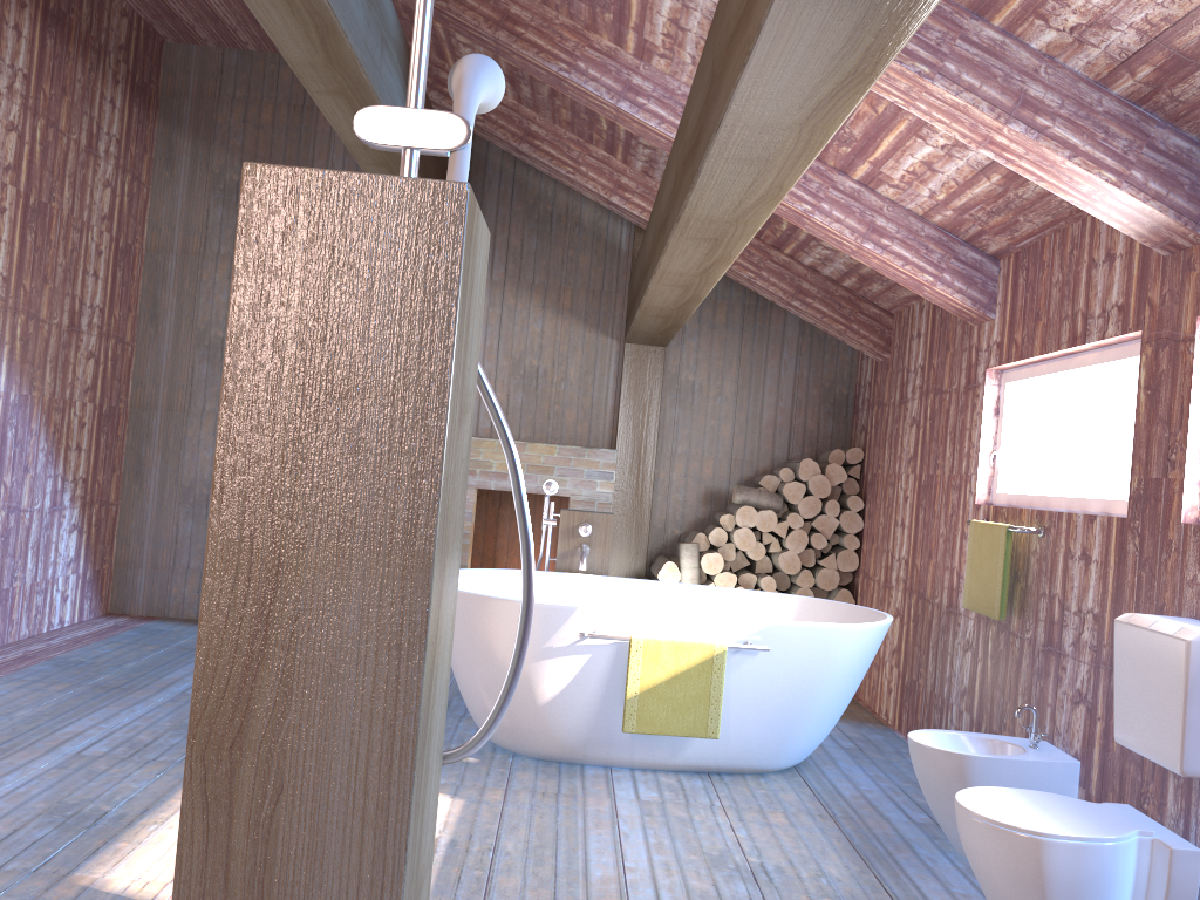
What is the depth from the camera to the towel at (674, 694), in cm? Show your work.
Edge pixels: (626, 686), (722, 694)
Real size across the view ≈ 36.4 cm
Size in the image = √((722 − 626)² + (694 − 686)²) = 96 px
Focal length ≈ 1040 px
Depth = focal length × real size / size in the image = 1040 × 36.4 / 96 = 394.3 cm
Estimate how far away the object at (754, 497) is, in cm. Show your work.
Edge pixels: (732, 495), (784, 502)
Real size across the view ≈ 31.7 cm
Size in the image = √((784 − 732)² + (502 − 495)²) = 52 px
Depth = focal length × real size / size in the image = 1040 × 31.7 / 52 = 634.0 cm
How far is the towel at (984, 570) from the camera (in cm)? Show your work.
Edge pixels: (991, 522), (984, 615)
Real size across the view ≈ 36.4 cm
Size in the image = √((991 − 984)² + (615 − 522)²) = 93 px
Depth = focal length × real size / size in the image = 1040 × 36.4 / 93 = 407.1 cm
